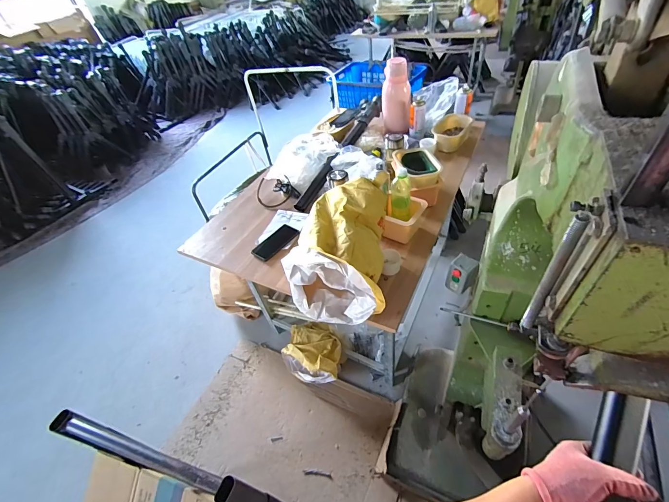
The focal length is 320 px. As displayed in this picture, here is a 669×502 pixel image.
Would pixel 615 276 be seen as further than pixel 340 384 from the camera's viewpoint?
No

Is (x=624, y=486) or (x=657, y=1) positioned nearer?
(x=657, y=1)

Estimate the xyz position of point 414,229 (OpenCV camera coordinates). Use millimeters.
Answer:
(267, -71, 1070)

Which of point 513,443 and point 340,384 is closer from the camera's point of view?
point 513,443

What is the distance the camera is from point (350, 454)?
4.209ft

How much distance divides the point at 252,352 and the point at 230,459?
0.476 m

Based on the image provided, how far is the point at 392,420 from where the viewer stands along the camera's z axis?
1.283 metres

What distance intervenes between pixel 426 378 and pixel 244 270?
90.3cm

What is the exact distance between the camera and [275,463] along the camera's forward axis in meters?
1.296

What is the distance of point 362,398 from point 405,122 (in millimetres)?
1235

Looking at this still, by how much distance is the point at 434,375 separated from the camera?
4.495ft

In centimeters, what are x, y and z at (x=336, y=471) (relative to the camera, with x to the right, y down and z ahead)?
(1.0, 86.2, 125.4)

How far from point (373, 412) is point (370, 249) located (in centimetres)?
88.5

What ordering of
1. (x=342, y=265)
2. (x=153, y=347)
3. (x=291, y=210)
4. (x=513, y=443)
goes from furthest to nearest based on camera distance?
(x=153, y=347)
(x=291, y=210)
(x=342, y=265)
(x=513, y=443)

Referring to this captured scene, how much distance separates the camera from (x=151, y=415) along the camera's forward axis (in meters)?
1.503

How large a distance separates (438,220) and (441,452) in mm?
842

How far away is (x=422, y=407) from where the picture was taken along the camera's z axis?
1.289 metres

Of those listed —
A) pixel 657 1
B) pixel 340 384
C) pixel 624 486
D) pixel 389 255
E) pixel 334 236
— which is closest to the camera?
pixel 657 1

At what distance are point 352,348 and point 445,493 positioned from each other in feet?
2.152

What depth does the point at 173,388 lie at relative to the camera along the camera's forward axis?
62.46 inches

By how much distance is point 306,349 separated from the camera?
139.9cm

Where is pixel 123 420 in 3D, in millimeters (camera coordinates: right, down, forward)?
(-942, 757, 1462)

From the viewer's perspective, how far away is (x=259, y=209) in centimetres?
125.0
